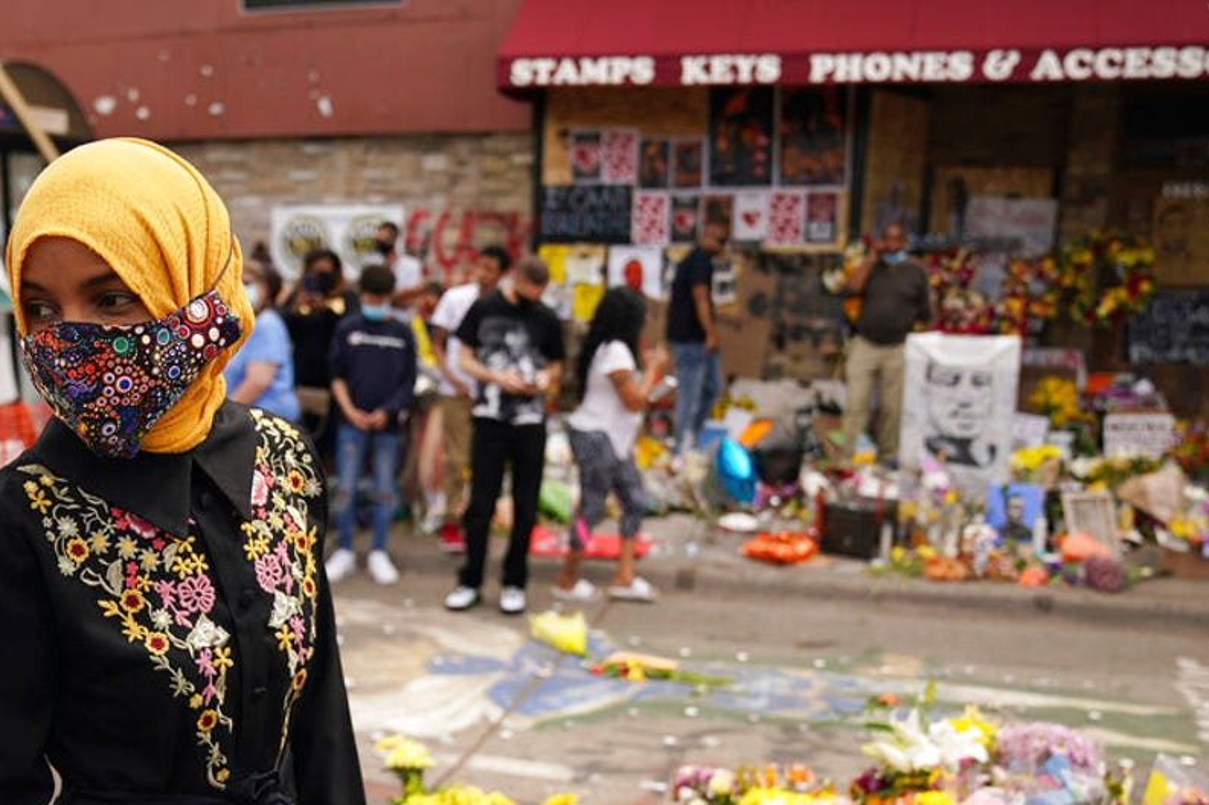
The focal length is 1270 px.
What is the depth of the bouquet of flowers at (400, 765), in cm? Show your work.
Opposite edges: (393, 734), (423, 792)
Real span ≈ 21.2 cm
Apparent span = √((423 − 393)² + (792 − 734)²) = 65 px
Depth = focal length × real span ÷ apparent span = 1270 × 21.2 ÷ 65 = 414.2 cm
